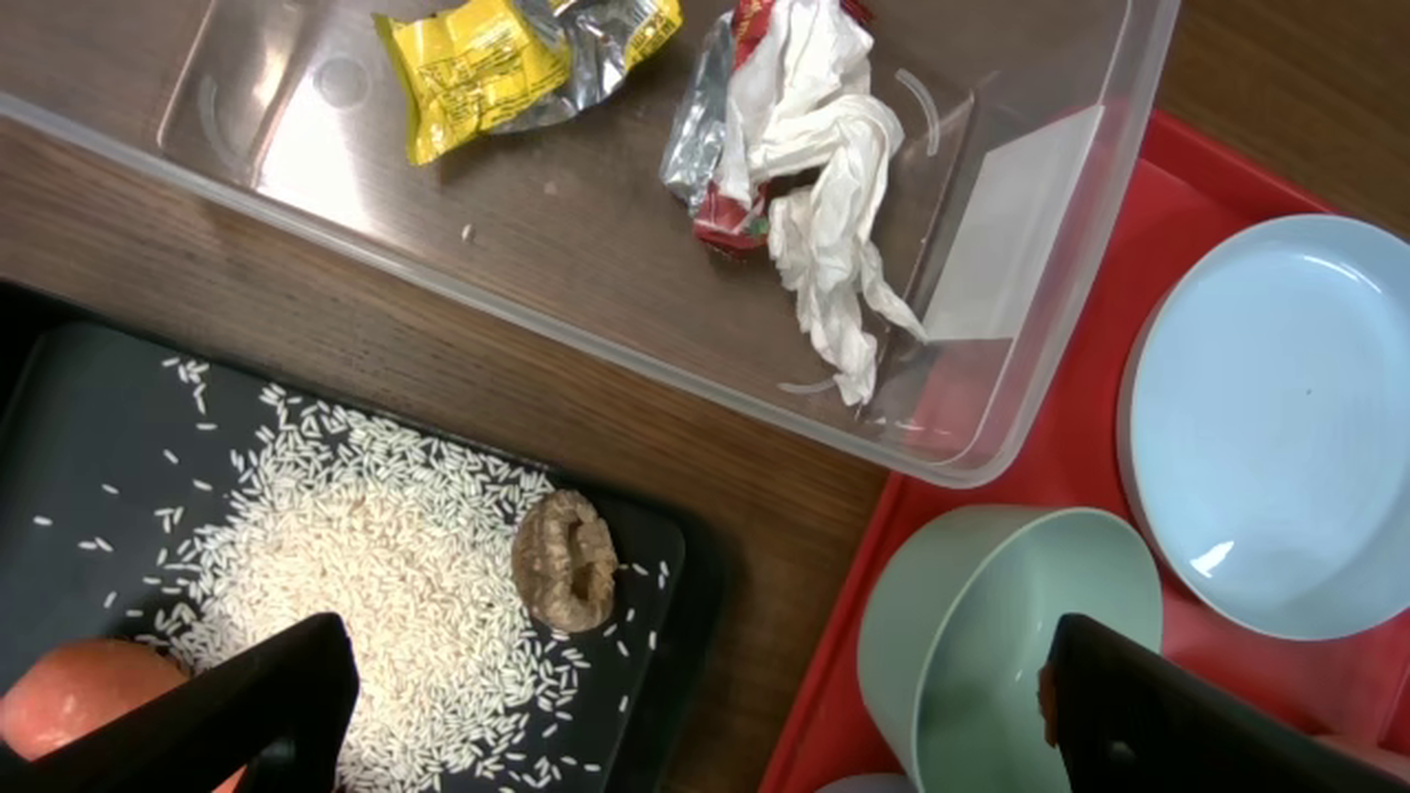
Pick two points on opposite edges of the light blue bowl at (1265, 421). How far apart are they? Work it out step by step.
Physical span ≈ 18.1 cm
Opposite edges: (1264, 223), (1264, 633)
Apparent span = 633 - 223 = 410 px
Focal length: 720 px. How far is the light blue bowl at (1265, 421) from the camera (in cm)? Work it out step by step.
Distance = focal length × physical span / apparent span = 720 × 18.1 / 410 = 31.8 cm
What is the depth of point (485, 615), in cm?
27.3
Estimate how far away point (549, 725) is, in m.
0.28
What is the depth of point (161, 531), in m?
0.26
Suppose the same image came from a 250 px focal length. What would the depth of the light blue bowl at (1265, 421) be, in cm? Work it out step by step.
Distance = focal length × physical span / apparent span = 250 × 18.1 / 410 = 11.0 cm
